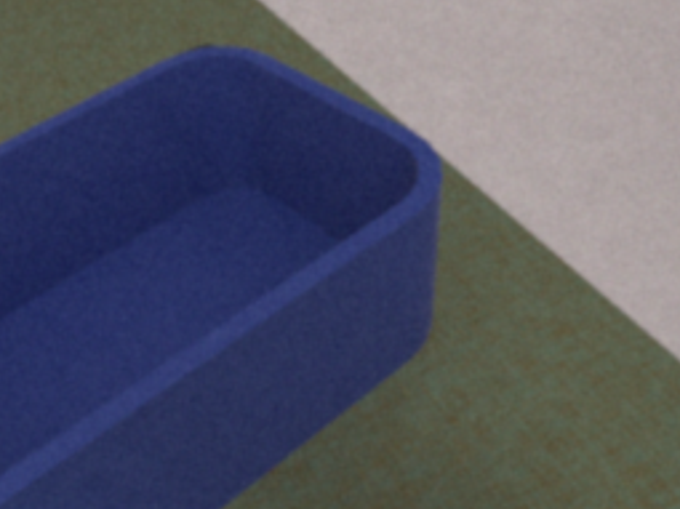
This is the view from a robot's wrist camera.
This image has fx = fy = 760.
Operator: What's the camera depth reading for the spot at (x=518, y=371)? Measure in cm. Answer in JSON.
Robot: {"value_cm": 26.0}
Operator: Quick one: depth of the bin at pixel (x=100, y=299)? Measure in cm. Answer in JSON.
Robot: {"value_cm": 28.9}
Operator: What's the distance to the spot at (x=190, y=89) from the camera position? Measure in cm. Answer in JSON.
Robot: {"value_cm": 29.7}
